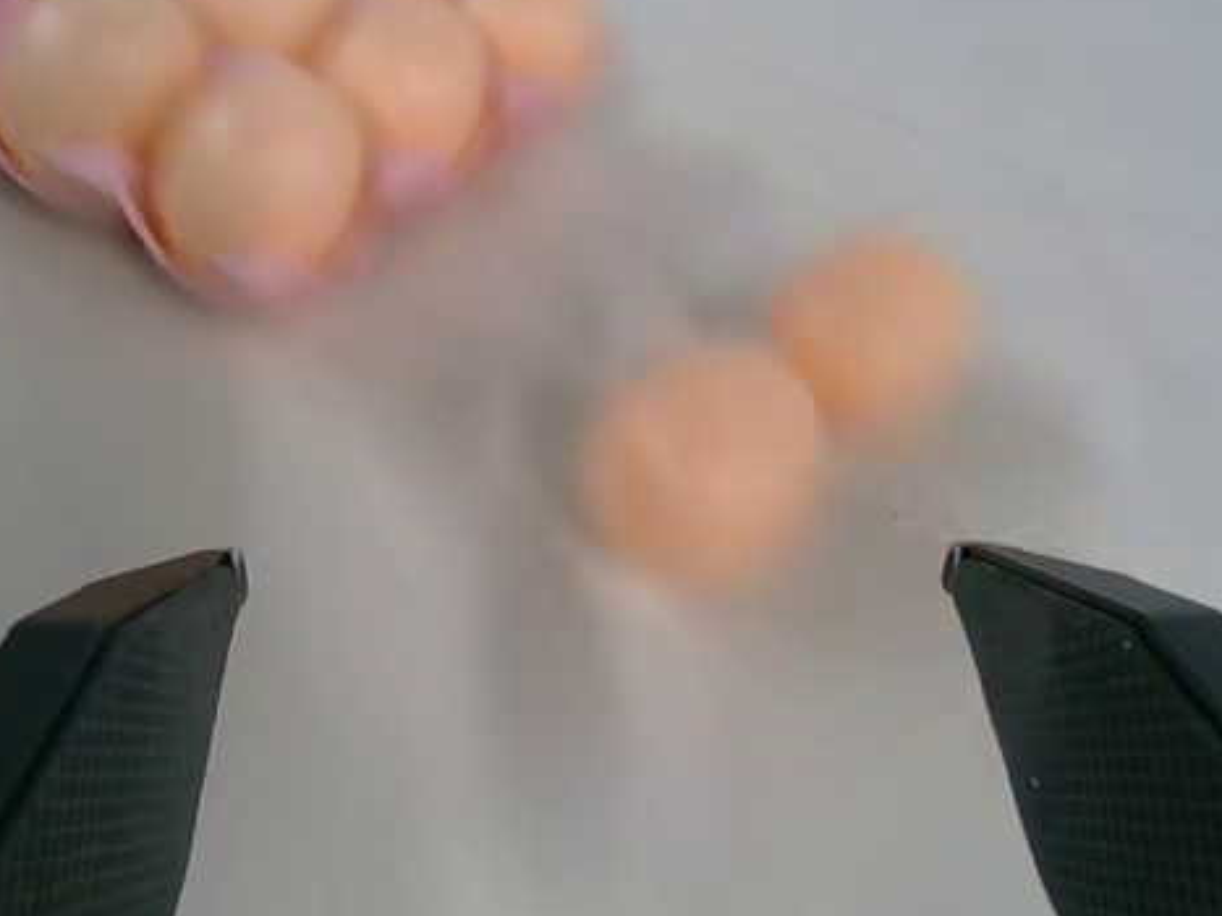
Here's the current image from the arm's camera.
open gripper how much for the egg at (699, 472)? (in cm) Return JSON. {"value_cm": 4.3}
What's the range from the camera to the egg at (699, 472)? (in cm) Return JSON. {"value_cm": 18.4}
